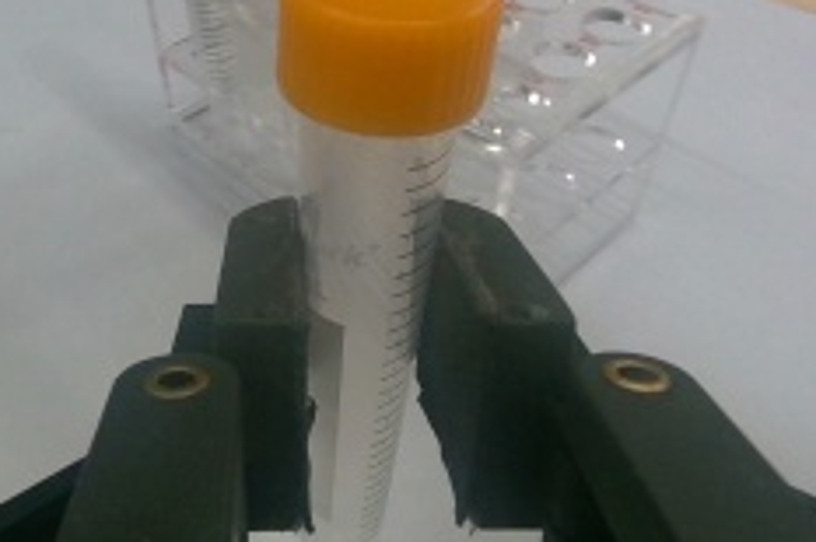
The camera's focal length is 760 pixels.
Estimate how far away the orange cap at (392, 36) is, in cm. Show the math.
Actual size ≈ 1.7 cm
Opposite edges: (283, 30), (496, 42)
Size in the image = √((496 − 283)² + (42 − 30)²) = 213 px
Distance = focal length × actual size ÷ size in the image = 760 × 1.7 ÷ 213 = 6.1 cm
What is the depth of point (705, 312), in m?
0.22
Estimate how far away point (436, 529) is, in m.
0.18
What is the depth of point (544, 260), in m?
0.24
